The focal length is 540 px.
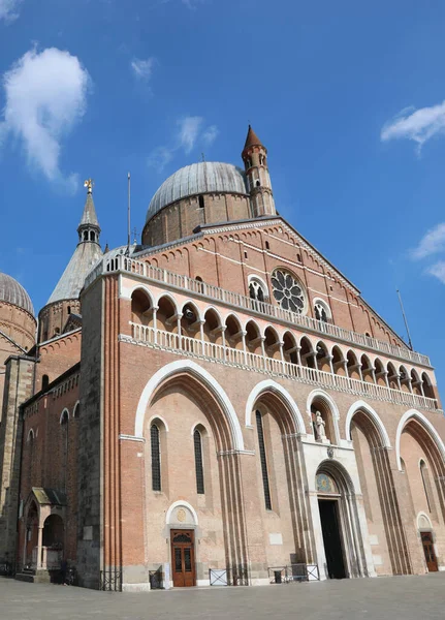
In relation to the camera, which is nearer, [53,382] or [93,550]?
[93,550]

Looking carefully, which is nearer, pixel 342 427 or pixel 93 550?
pixel 93 550

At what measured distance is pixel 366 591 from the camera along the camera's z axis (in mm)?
16078

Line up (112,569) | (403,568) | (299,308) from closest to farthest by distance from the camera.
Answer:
(112,569) → (403,568) → (299,308)

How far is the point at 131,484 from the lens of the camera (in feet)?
58.4

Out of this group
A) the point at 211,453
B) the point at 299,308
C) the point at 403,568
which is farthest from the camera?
the point at 299,308

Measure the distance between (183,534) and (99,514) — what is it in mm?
4220

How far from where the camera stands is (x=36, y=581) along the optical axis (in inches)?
762

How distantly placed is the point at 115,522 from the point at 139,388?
15.3 feet

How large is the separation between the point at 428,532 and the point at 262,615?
23.5 metres

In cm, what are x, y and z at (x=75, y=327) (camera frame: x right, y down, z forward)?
(-1050, 122, 3891)

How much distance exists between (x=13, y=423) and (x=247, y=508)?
13726 millimetres

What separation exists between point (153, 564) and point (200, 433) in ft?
18.5

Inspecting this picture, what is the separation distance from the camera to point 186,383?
22375 mm

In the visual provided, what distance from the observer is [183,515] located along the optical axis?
2034 cm

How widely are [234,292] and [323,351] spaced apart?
6618 mm

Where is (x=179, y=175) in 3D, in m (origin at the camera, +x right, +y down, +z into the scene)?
(-3.17, -9.84, 39.69)

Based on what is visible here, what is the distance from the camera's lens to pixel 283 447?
25.3 meters

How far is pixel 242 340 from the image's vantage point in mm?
25516

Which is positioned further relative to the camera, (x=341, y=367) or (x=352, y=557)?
(x=341, y=367)

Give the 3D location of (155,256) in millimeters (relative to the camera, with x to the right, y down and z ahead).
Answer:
(-3034, -2404, 24562)

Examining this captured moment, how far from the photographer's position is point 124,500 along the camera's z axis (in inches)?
685

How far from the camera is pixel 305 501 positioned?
23844mm
